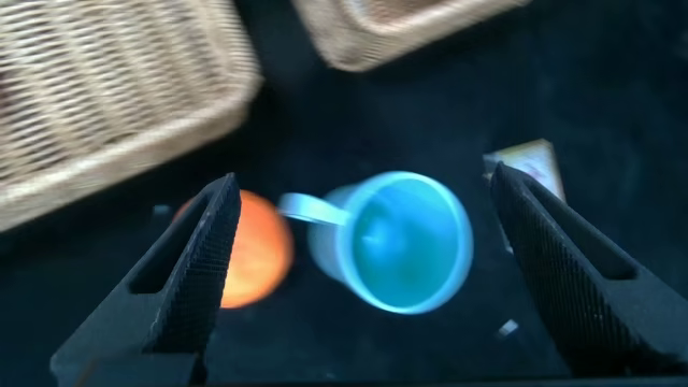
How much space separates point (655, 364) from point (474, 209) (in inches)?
10.73

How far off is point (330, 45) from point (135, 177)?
17.3cm

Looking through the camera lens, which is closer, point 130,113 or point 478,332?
point 130,113

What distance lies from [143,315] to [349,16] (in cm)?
21.4

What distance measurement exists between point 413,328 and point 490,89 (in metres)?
0.24

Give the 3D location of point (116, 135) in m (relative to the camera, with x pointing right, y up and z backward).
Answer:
(-0.146, 0.037, -0.228)

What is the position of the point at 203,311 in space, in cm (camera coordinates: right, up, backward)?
(-3.5, -3.1, -9.0)

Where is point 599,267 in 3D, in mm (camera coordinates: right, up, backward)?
(63, -18, -82)

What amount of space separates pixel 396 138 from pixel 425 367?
200 mm

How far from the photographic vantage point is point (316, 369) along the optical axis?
0.27 metres

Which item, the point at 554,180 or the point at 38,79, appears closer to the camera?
the point at 38,79

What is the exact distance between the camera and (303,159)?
275 mm

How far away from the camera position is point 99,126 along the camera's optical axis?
22.5cm

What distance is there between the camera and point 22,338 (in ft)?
0.69

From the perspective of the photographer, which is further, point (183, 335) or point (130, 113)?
point (130, 113)

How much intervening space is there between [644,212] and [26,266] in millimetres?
582

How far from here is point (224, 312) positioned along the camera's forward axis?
249mm

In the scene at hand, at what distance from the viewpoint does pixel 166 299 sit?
7.3 cm

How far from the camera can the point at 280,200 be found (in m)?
0.27

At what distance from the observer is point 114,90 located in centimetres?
22.9

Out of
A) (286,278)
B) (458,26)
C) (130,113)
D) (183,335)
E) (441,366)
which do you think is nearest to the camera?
(183,335)

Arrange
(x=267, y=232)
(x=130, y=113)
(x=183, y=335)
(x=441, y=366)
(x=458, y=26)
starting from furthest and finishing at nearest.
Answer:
(x=458, y=26) > (x=441, y=366) > (x=130, y=113) > (x=267, y=232) > (x=183, y=335)

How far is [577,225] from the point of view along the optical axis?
0.09 m
